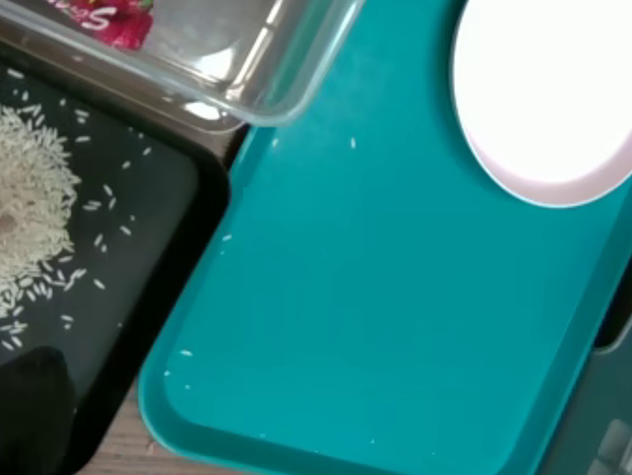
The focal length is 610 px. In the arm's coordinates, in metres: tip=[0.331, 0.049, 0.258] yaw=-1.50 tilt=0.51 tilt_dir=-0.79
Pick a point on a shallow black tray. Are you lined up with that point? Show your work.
Shallow black tray: pixel (172, 189)
Going straight down, the gripper lands at: (177, 167)
Gap right in the image ≈ -0.003 m
Gap up in the image ≈ -0.013 m
Image right, in the arm's axes = (cos(yaw), sin(yaw)) = (cos(-1.50), sin(-1.50)) = (0.071, -0.997)
Image up, in the arm's axes = (-sin(yaw), cos(yaw)) = (0.997, 0.071)
Move = gap right · image right + gap up · image up = -0.003 · (0.071, -0.997) + (-0.013) · (0.997, 0.071) = (-0.013, 0.002) m
New position = tip + move = (0.331, 0.049) + (-0.013, 0.002) = (0.318, 0.051) m
Distance to move = √((-0.013)² + 0.002²) = 0.013 m
Lined up (within 0.02 m)? 0.013 < 0.02, so yes
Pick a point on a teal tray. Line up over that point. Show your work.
Teal tray: pixel (369, 354)
Going straight down, the gripper lands at: (177, 167)
Gap right in the image ≈ 0.118 m
Gap up in the image ≈ -0.129 m
Image right, in the arm's axes = (cos(yaw), sin(yaw)) = (cos(-1.50), sin(-1.50)) = (0.071, -0.997)
Image up, in the arm's axes = (-sin(yaw), cos(yaw)) = (0.997, 0.071)
Move = gap right · image right + gap up · image up = 0.118 · (0.071, -0.997) + (-0.129) · (0.997, 0.071) = (-0.120, -0.127) m
New position = tip + move = (0.331, 0.049) + (-0.120, -0.127) = (0.211, -0.078) m
Distance to move = √((-0.120)² + (-0.127)²) = 0.175 m
Lined up to begin with (within 0.02 m)? 0.175 ≥ 0.02, so no
